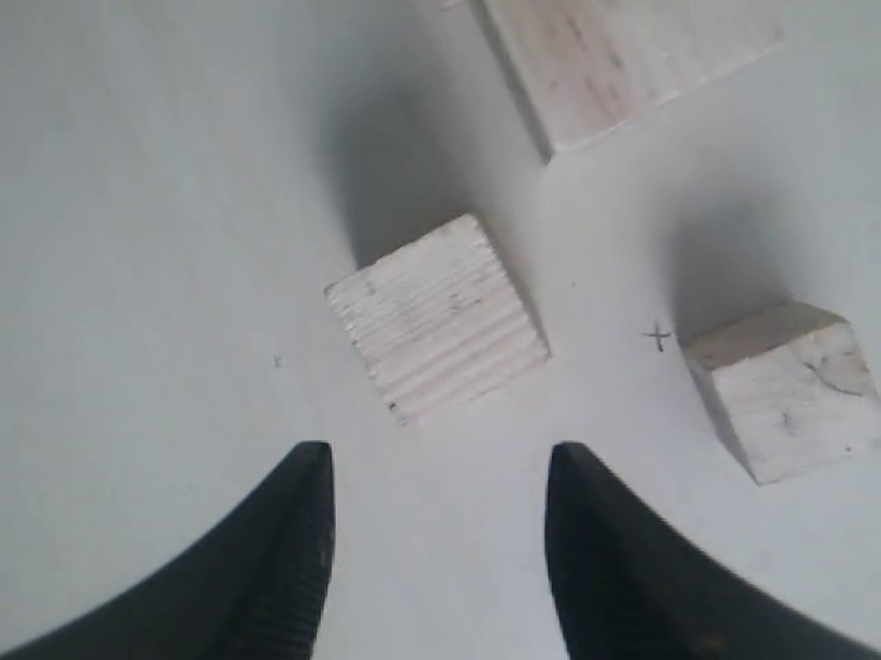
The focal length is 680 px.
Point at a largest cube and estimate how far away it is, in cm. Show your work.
Pixel: (442, 330)
Edges: (397, 250), (477, 396)
Size in pixels = √((477 - 397)² + (396 - 250)²) = 166 px
Real size ≈ 4.7 cm
Distance = focal length · real size / size in pixels = 680 · 4.7 / 166 = 19.3 cm
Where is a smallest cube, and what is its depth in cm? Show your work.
Pixel: (785, 378)
Edges: (758, 315), (818, 466)
Size in pixels = √((818 - 758)² + (466 - 315)²) = 162 px
Real size ≈ 4.9 cm
Distance = focal length · real size / size in pixels = 680 · 4.9 / 162 = 20.6 cm
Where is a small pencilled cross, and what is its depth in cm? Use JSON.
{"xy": [655, 336], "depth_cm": 23.3}
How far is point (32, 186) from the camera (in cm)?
25.2
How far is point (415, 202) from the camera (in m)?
0.24
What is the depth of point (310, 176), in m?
0.24
